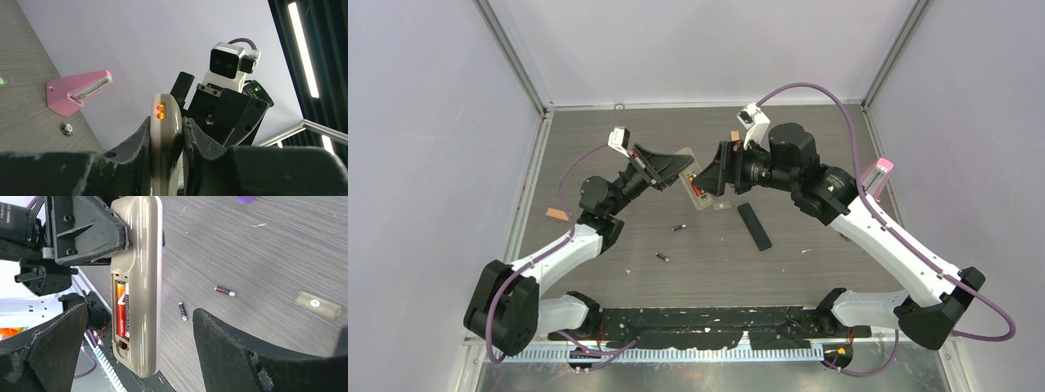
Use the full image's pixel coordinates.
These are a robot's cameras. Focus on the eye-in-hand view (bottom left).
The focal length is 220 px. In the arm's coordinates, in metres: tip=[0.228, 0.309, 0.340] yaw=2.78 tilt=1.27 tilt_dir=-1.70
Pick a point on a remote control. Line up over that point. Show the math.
Remote control: pixel (142, 266)
Where the gripper would land: (138, 310)
Offset right in the picture ~ 0.014 m
Offset up in the picture ~ 0.026 m
Picture right, in the arm's axes = (cos(yaw), sin(yaw)) = (cos(2.78), sin(2.78)) = (-0.935, 0.354)
Picture up, in the arm's axes = (-sin(yaw), cos(yaw)) = (-0.354, -0.935)
Move = offset right * picture right + offset up * picture up = 0.014 * (-0.935, 0.354) + 0.026 * (-0.354, -0.935) = (-0.022, -0.019) m
New position = tip + move = (0.228, 0.309) + (-0.022, -0.019) = (0.206, 0.290) m
Distance to move = sqrt((-0.022)**2 + (-0.019)**2) = 0.029 m
Lined up to begin with (within 0.02 m)? 0.029 >= 0.02, so no
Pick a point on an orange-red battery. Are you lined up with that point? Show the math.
Orange-red battery: pixel (121, 311)
Where the gripper would land: (138, 310)
Offset right in the picture ~ -0.019 m
Offset up in the picture ~ 0.002 m
Picture right, in the arm's axes = (cos(yaw), sin(yaw)) = (cos(2.78), sin(2.78)) = (-0.935, 0.354)
Picture up, in the arm's axes = (-sin(yaw), cos(yaw)) = (-0.354, -0.935)
Move = offset right * picture right + offset up * picture up = -0.019 * (-0.935, 0.354) + 0.002 * (-0.354, -0.935) = (0.017, -0.009) m
New position = tip + move = (0.228, 0.309) + (0.017, -0.009) = (0.245, 0.300) m
Distance to move = sqrt(0.017**2 + (-0.009)**2) = 0.019 m
Lined up (within 0.02 m)? 0.019 < 0.02, so yes
